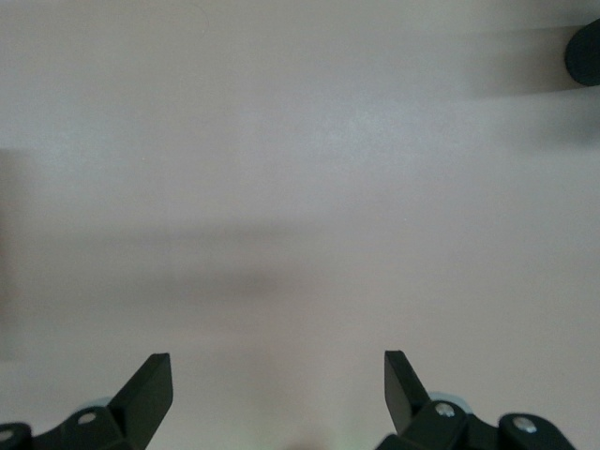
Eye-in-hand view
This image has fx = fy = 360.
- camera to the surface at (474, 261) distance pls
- 0.629 m
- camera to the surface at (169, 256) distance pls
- 0.640 m
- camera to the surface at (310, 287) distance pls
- 0.643 m
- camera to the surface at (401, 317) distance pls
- 0.648 m
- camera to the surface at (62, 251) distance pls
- 0.642 m
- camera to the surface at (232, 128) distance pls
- 0.603 m
